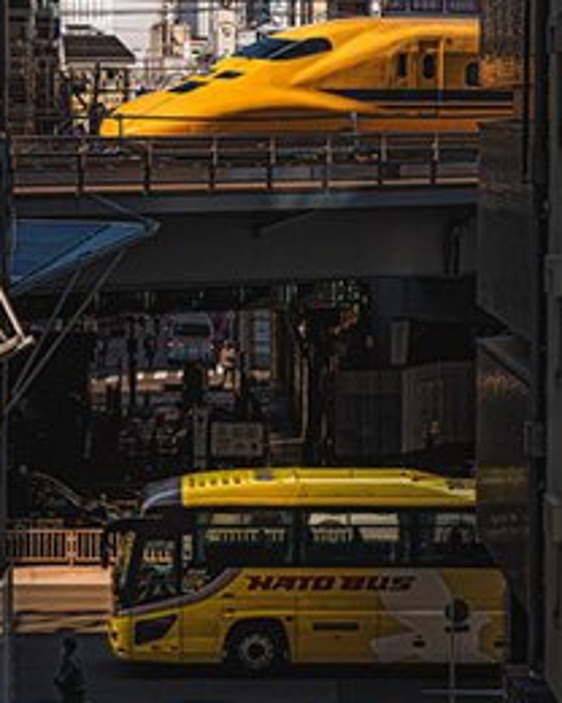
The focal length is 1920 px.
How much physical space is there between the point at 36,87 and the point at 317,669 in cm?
3940

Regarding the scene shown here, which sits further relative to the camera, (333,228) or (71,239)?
(333,228)

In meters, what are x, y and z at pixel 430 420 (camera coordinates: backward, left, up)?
(-45.35, -3.51, -1.61)

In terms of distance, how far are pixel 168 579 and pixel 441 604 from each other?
4.23 metres

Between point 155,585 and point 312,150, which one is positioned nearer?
point 155,585

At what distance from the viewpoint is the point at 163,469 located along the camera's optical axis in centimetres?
4459

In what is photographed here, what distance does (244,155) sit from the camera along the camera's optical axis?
117ft

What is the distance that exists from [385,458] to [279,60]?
383 inches

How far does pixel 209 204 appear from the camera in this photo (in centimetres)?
3367

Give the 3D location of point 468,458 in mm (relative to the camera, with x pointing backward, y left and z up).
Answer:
(-46470, -4500, -2547)

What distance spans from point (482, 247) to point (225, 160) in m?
15.7

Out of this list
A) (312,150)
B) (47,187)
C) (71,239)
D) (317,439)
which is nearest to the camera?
(71,239)

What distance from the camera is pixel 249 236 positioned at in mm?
35091

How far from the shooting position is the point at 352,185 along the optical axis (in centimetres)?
3468

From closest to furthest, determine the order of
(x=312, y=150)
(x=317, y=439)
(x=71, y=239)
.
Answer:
(x=71, y=239)
(x=312, y=150)
(x=317, y=439)

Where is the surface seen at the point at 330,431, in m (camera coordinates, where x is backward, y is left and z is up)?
(-45.37, -1.17, -1.86)

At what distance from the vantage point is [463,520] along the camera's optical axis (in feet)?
97.8

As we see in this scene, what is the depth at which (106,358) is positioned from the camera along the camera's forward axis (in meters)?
75.4

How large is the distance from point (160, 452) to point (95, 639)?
13099mm

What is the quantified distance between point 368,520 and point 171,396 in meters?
30.7

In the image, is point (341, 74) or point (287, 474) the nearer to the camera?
point (287, 474)

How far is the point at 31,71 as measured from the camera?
5967cm

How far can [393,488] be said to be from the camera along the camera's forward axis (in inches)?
1180
